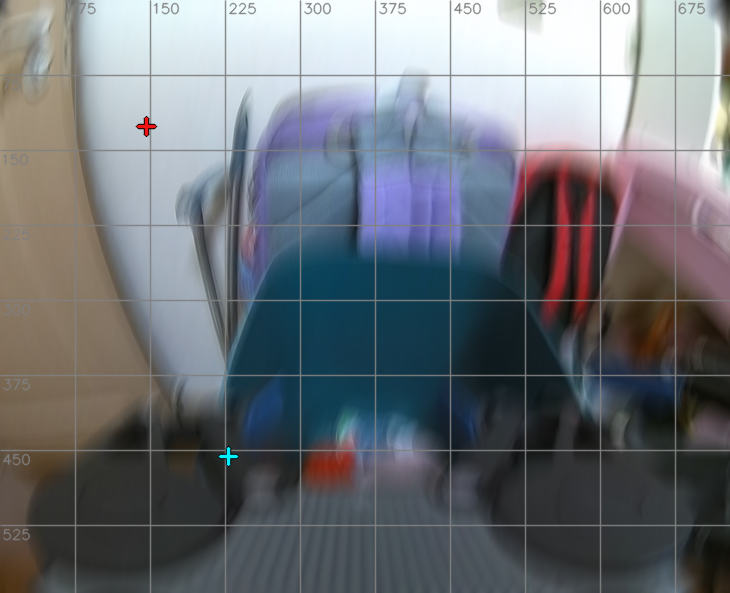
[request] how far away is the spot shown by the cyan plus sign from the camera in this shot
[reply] 7cm
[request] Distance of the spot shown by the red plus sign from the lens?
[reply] 40cm
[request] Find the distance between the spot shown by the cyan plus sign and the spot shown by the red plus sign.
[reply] 55cm
